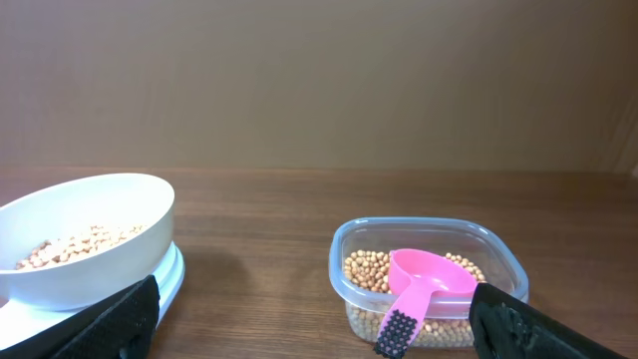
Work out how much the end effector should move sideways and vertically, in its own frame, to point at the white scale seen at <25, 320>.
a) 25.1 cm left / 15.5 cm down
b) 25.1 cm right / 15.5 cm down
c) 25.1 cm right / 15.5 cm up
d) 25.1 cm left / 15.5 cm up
a

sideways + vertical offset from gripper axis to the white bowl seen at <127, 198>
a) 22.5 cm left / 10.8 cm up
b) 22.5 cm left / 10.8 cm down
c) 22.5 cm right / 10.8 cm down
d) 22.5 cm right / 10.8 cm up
b

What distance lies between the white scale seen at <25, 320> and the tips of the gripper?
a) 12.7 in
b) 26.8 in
a

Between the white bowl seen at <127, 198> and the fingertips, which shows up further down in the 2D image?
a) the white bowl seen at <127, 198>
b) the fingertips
b

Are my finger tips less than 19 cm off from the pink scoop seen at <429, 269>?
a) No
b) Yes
a

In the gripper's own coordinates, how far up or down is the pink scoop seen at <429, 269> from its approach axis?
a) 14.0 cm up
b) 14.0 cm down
b

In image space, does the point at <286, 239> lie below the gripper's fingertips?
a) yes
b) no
b

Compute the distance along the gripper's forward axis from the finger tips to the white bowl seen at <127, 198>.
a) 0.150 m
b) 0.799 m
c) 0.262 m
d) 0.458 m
c

